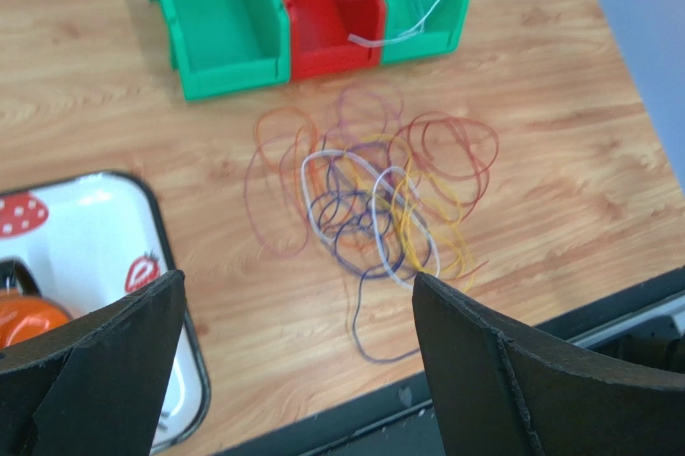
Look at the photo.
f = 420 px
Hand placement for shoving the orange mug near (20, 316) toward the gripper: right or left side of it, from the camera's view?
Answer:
Left.
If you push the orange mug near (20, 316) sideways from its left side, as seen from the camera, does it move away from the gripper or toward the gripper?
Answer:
Toward the gripper.
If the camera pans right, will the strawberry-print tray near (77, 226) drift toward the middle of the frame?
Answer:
No.
